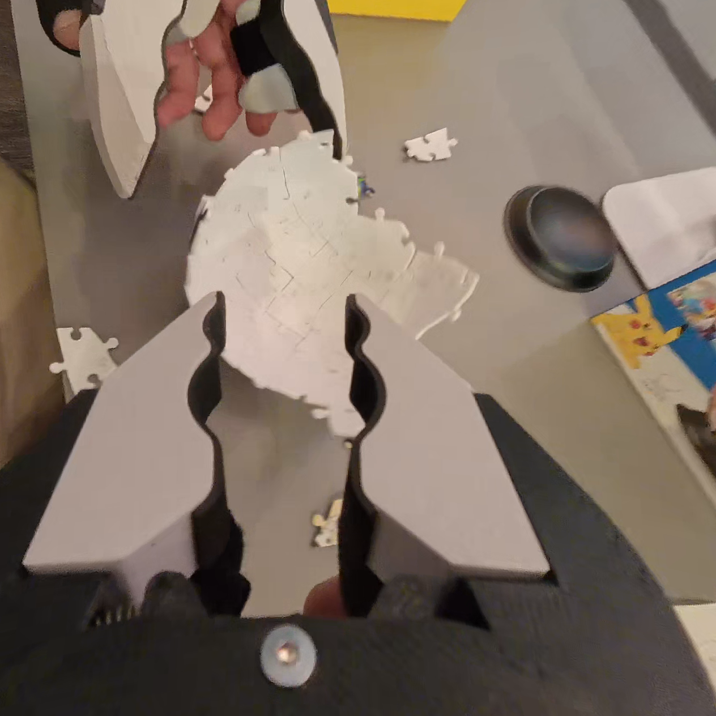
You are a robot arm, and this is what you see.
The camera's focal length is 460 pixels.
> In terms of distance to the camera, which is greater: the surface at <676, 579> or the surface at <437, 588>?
The surface at <676, 579>
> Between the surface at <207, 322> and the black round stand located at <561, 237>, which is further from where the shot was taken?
The black round stand located at <561, 237>
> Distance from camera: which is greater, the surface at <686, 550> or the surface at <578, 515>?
The surface at <686, 550>
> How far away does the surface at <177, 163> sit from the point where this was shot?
277 mm
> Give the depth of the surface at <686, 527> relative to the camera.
323 mm
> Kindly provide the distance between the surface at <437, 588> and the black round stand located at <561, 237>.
334 mm
